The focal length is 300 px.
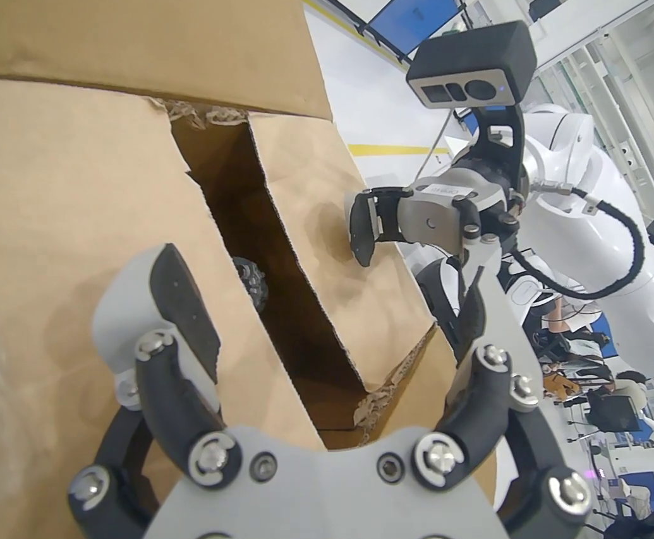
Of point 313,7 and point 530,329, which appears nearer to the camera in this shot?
point 530,329

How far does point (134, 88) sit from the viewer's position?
14.8cm

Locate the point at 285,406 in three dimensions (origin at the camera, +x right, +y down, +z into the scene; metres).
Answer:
(-0.021, 0.069, 0.154)

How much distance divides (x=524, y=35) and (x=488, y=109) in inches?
2.73

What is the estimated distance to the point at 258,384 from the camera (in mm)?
148

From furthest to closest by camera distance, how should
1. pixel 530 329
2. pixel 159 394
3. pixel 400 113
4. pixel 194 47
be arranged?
pixel 400 113 > pixel 530 329 > pixel 194 47 > pixel 159 394

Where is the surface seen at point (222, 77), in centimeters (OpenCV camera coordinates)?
(-7.2, -13.1, 19.7)

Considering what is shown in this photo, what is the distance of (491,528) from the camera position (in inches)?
2.26

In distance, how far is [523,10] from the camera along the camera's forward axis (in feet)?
18.189

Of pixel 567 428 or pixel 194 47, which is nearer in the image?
pixel 194 47

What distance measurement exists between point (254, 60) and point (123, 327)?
0.229m

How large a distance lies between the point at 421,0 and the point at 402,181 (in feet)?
8.252

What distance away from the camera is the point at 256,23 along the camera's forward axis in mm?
226

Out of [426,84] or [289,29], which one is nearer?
[426,84]

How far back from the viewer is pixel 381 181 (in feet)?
7.541

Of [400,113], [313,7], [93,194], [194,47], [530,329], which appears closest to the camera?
[93,194]

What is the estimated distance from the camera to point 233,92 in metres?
0.202

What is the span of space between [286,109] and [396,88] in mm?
4088

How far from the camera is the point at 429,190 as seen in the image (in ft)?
0.746

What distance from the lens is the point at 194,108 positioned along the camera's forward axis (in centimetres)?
18.0

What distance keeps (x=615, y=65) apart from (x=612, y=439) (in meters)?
7.429

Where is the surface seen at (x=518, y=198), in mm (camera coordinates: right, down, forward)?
(152, -56, 234)

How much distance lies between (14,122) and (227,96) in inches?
4.86
